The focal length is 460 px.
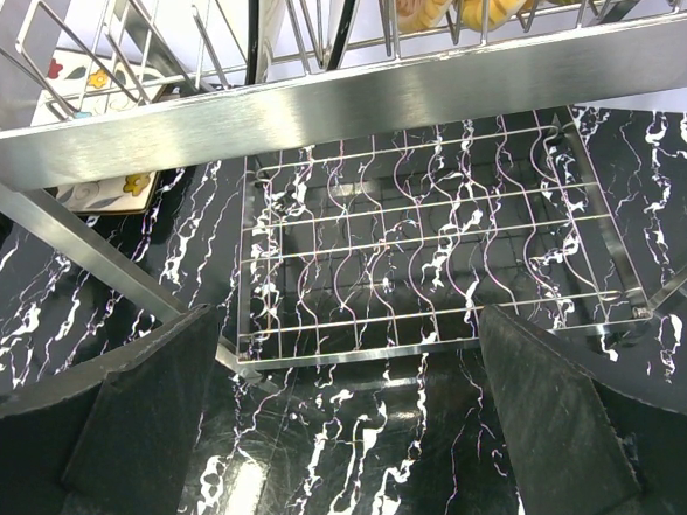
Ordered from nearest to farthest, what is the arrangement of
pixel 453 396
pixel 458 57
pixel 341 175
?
pixel 458 57, pixel 453 396, pixel 341 175

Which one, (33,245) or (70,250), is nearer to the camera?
(70,250)

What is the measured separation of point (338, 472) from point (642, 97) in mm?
556

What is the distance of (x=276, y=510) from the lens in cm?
42.5

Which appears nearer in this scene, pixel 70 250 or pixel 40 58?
pixel 40 58

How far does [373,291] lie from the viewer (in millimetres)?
510

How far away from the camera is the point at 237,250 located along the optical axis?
565mm

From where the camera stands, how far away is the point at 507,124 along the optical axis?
0.58 metres

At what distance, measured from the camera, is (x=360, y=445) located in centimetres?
43.9

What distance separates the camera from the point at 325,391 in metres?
0.47

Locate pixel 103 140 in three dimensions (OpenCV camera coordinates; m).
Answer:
(-0.086, -0.042, 0.165)

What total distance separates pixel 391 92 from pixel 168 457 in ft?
0.41

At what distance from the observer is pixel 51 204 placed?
8.47 inches

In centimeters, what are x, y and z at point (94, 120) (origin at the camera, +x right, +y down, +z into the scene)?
(-8.6, -4.7, 15.8)

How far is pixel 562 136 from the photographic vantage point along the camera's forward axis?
551 mm

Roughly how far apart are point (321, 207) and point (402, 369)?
0.738ft

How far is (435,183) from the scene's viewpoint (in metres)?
0.56

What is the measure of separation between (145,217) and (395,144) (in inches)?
13.62

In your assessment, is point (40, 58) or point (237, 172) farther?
point (237, 172)

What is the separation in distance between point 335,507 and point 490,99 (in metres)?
0.39

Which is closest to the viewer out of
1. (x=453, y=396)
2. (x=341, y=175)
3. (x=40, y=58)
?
(x=40, y=58)

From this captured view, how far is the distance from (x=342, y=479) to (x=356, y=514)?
32mm

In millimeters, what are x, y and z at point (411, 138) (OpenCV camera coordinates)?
(90, -157, 599)
